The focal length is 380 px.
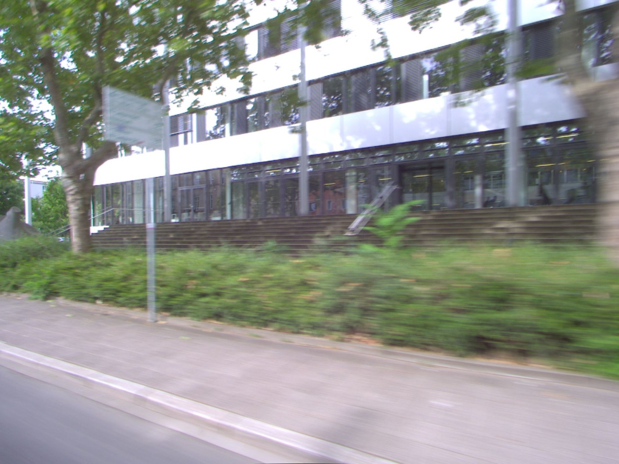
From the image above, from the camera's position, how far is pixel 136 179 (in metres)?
26.9

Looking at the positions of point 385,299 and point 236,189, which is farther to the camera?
point 236,189

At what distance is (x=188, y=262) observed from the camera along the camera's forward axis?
7.91 meters

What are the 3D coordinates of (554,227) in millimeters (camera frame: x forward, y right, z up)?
(9930, 6293, 96)

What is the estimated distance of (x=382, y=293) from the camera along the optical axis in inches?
202

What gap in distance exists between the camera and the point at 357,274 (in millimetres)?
5012

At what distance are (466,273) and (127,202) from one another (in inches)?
1117

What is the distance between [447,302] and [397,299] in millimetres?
557

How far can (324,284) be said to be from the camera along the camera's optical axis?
5108mm

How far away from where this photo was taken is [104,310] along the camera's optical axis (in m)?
7.13

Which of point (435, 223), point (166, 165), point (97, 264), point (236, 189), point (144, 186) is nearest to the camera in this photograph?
point (97, 264)

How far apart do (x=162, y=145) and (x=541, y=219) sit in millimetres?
9900

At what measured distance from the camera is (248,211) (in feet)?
72.6

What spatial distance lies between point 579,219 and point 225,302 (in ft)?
31.6

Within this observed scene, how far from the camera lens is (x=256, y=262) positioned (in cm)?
706

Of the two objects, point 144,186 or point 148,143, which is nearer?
point 148,143

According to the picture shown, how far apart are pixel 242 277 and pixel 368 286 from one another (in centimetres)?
296

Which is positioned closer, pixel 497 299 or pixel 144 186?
pixel 497 299

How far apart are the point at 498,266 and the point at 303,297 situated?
7.99 feet

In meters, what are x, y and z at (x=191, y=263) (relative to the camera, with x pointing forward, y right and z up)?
(7.14, -2.23, -0.57)

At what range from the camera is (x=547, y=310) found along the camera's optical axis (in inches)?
152

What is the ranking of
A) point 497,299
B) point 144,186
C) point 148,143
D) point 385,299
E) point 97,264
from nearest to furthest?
1. point 497,299
2. point 385,299
3. point 148,143
4. point 97,264
5. point 144,186

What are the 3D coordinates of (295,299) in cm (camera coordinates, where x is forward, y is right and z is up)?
(549, -21, -94)
